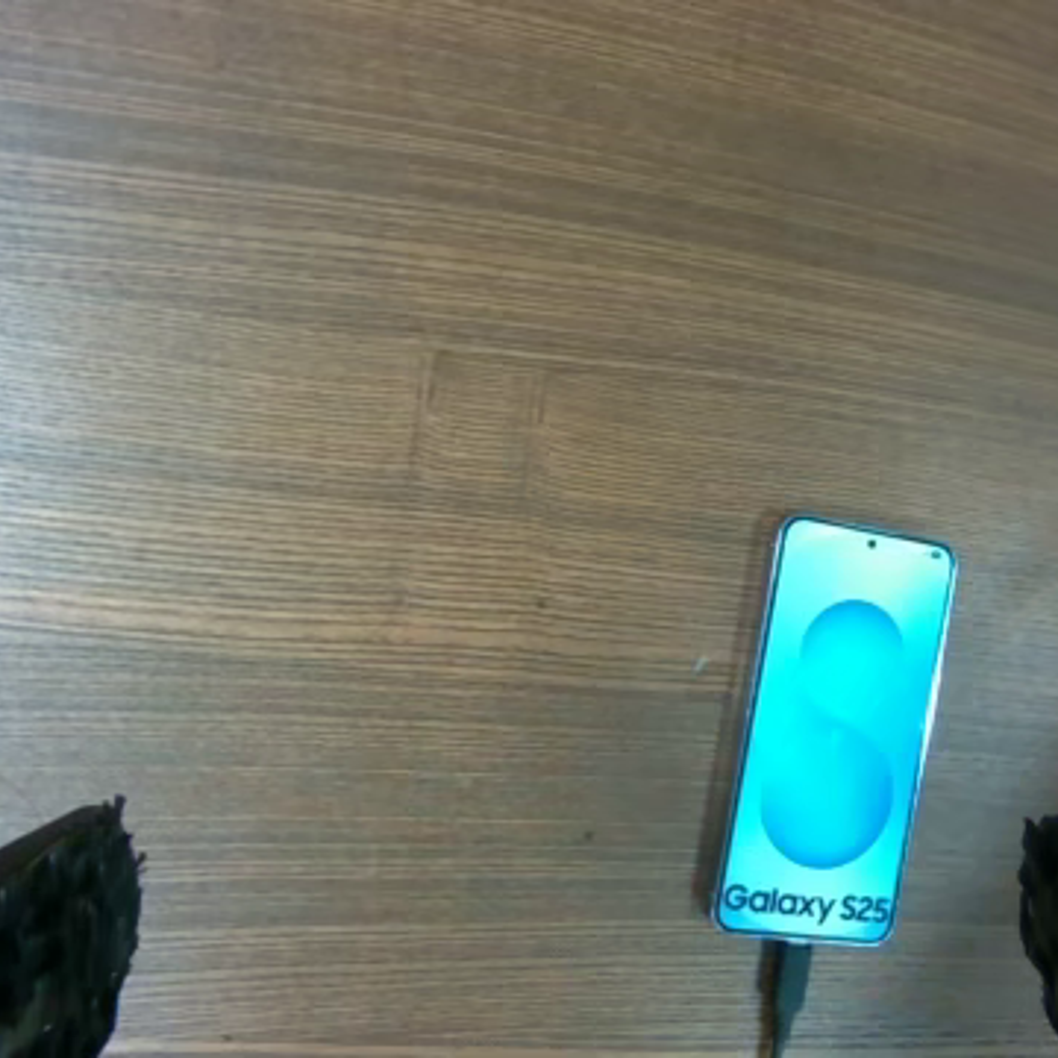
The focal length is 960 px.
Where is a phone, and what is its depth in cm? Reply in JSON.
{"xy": [847, 662], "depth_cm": 33.5}
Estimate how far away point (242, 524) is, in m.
0.289
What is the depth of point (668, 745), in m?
0.326
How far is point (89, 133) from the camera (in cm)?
27.7
